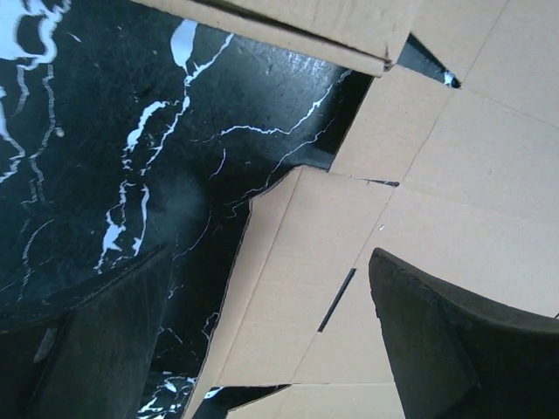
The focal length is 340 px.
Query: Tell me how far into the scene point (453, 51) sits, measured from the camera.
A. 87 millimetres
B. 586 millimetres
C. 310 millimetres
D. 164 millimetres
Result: D
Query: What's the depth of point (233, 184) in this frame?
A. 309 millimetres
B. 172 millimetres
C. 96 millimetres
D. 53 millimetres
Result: B
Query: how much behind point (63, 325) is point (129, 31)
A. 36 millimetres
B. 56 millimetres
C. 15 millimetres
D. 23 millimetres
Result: B
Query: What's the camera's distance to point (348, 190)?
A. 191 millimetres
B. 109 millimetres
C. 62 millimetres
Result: A
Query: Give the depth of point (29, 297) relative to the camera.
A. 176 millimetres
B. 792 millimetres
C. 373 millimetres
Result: A
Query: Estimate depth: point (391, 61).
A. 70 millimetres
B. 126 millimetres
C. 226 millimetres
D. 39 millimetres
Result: B
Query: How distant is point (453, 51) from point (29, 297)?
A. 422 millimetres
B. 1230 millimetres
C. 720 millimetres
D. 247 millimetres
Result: D
